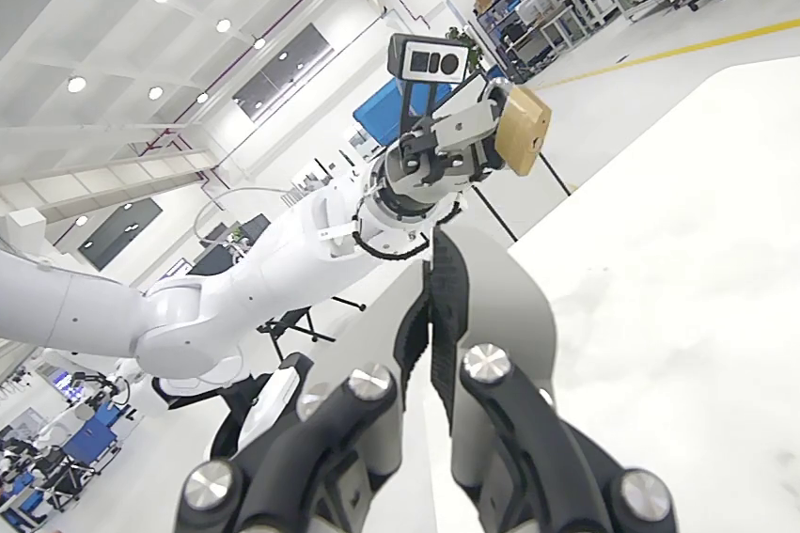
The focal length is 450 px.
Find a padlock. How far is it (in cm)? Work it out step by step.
Position in the image: (521, 128)
Opposite edges: (508, 165), (535, 94)
Span in the image = sqrt((535 - 508)^2 + (165 - 94)^2) = 76 px
Physical span: about 4.6 cm
Depth = focal length * physical span / span in the image = 450 * 4.6 / 76 = 27.2 cm
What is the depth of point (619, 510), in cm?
6.8
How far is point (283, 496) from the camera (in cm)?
6.7
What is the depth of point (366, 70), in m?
5.71
